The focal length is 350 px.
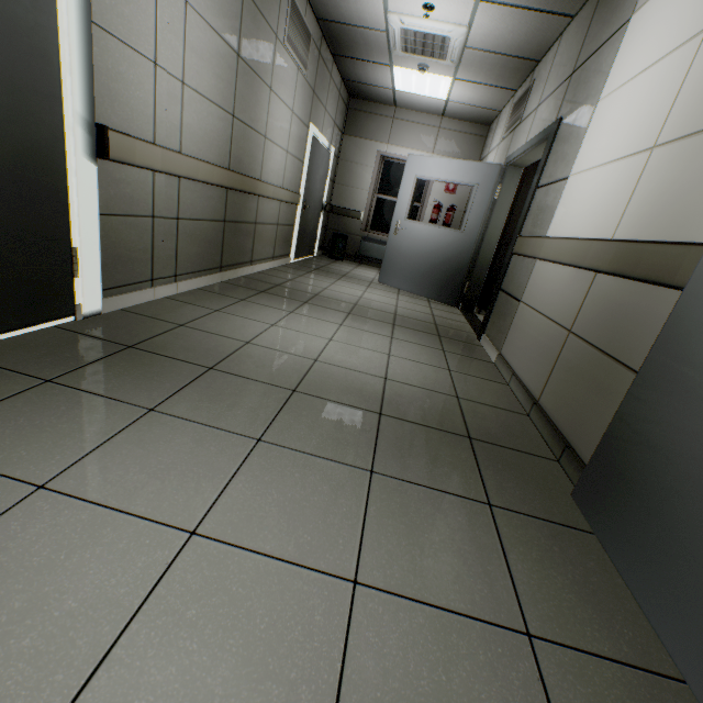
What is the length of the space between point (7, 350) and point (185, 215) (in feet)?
5.85

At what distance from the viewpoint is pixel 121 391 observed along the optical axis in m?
1.63

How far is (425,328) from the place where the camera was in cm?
394

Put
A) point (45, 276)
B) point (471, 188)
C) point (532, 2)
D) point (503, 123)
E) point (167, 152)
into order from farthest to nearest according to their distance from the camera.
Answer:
point (471, 188) → point (503, 123) → point (532, 2) → point (167, 152) → point (45, 276)

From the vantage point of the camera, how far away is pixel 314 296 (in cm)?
427

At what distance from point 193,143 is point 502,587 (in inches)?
140

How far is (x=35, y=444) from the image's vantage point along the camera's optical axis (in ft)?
4.05

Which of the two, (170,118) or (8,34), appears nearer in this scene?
(8,34)

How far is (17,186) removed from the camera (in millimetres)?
1705

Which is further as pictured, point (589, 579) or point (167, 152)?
point (167, 152)

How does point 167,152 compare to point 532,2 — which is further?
point 532,2

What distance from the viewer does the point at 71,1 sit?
173 centimetres

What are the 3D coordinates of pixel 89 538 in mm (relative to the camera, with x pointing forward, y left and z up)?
(968, 721, -516)

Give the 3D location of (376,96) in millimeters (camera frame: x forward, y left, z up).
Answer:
(7012, -493, 5094)

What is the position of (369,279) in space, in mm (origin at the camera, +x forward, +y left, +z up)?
(6457, -333, 1322)

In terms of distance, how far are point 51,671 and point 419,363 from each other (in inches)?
98.4

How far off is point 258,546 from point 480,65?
6.33m

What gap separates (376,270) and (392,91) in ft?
11.0

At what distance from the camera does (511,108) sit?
220 inches

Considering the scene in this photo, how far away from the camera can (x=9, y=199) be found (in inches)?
66.4

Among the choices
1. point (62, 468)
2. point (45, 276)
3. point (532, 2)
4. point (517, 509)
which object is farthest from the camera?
point (532, 2)

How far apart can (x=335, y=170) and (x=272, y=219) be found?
3.69 metres

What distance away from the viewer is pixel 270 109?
4.11m
